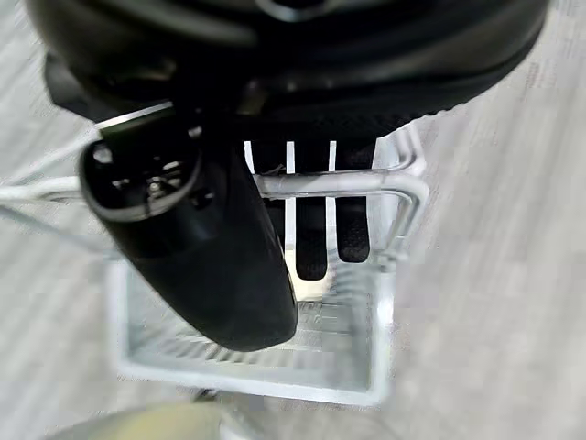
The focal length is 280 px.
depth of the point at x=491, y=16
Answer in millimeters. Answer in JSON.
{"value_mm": 46}
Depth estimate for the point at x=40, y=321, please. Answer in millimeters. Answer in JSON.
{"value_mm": 619}
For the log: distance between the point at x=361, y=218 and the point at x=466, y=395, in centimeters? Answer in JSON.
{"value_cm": 67.4}
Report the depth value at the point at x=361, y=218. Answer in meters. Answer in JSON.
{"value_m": 0.107}
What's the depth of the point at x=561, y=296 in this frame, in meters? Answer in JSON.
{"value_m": 0.616}
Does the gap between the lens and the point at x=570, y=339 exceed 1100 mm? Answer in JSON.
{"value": false}
